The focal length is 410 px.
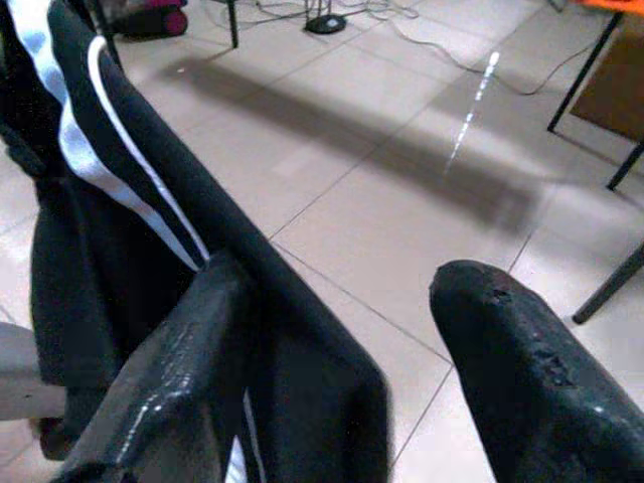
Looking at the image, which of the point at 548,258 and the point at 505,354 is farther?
the point at 548,258

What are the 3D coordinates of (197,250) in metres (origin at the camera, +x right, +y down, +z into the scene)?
(-0.033, 0.004, 0.112)

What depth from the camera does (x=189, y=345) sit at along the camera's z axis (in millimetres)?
64

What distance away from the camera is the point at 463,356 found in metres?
0.084

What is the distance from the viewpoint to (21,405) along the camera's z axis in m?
0.418

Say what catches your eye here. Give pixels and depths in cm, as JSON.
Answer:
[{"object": "striped fabric", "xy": [112, 131], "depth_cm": 11.1}]

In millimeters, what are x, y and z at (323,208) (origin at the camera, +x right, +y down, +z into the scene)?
(15, -72, 1132)

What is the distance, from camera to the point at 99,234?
5.25 inches

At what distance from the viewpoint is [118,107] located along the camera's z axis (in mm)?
110

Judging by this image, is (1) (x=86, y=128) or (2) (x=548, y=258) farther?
(2) (x=548, y=258)

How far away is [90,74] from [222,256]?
6.5 centimetres

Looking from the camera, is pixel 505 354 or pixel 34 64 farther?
pixel 34 64

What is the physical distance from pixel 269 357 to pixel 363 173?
116.0 cm

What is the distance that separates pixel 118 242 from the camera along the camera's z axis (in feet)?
0.441

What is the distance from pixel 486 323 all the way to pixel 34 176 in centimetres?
14.6

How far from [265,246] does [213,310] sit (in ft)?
0.094

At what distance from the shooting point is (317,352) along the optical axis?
3.66 inches

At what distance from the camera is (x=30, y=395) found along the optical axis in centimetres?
41.9
